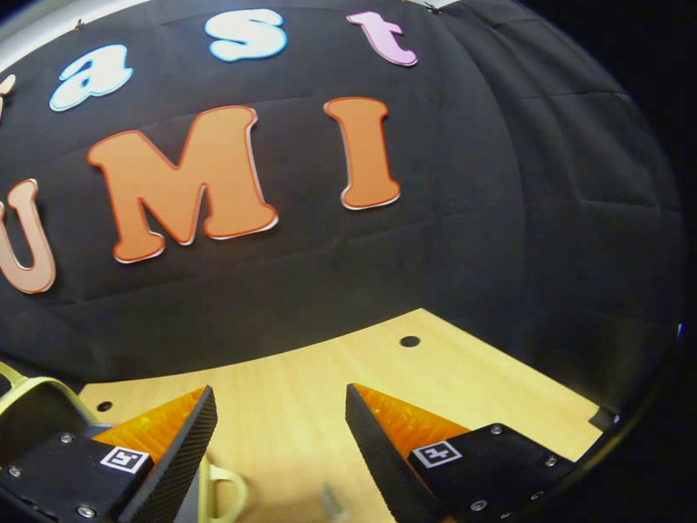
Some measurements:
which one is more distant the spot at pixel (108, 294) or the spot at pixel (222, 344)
spot at pixel (222, 344)
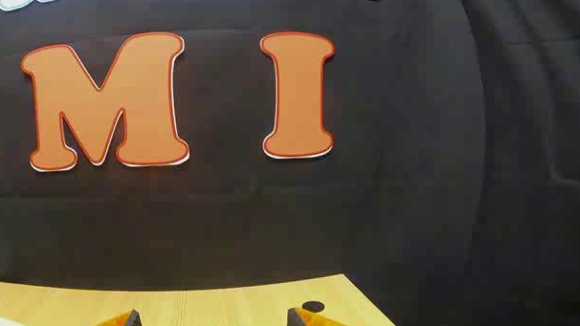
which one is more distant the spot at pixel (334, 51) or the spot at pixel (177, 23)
spot at pixel (334, 51)
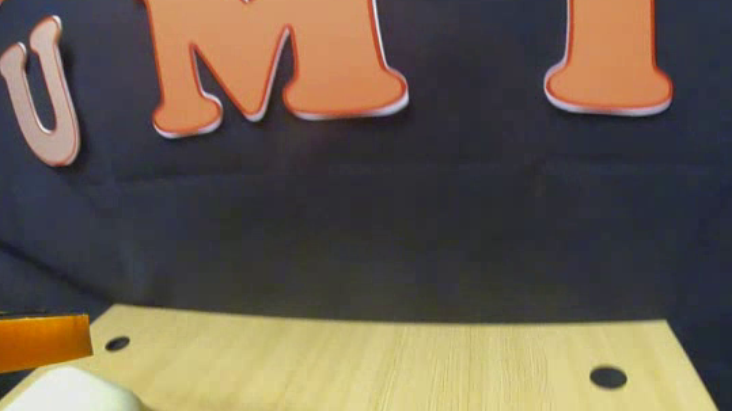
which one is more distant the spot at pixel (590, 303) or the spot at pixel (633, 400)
spot at pixel (590, 303)
